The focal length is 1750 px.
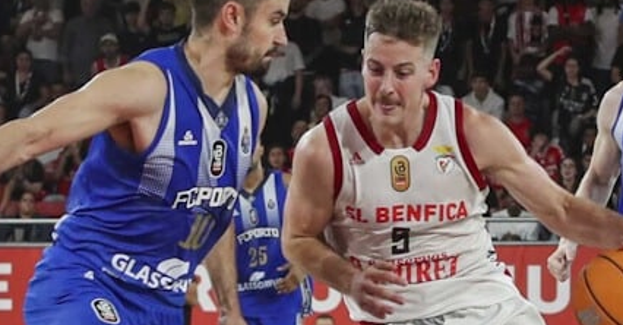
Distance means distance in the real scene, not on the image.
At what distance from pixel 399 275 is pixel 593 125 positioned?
1171 cm

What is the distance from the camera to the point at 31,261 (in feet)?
51.6

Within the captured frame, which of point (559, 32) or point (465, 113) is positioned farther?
point (559, 32)

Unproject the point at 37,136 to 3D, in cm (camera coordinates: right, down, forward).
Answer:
(-82, -8, 521)

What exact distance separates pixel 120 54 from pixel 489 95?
14.3 ft

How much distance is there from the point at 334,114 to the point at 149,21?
14727 millimetres

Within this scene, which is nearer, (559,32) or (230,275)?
(230,275)

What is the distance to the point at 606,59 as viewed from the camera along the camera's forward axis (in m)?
19.2

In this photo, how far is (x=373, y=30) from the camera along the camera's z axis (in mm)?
5928

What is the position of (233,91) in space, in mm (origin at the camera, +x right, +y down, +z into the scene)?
(-262, -238, 5855)

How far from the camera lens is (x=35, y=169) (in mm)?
17966

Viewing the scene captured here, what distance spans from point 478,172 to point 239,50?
944 millimetres

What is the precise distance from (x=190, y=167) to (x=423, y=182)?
85 centimetres

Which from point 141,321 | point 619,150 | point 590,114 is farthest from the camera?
point 590,114

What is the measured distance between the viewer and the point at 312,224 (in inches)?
238

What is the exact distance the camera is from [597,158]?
799 centimetres

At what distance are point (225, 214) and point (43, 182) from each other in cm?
1246

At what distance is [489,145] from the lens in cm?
601

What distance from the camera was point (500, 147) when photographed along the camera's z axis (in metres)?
6.04

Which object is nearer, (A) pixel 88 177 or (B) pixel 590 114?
(A) pixel 88 177

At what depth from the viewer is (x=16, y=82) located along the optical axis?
19.7 metres

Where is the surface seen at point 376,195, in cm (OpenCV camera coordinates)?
(22, 11, 599)

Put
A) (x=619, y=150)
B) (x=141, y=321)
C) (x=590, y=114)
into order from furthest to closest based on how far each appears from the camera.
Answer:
(x=590, y=114) → (x=619, y=150) → (x=141, y=321)
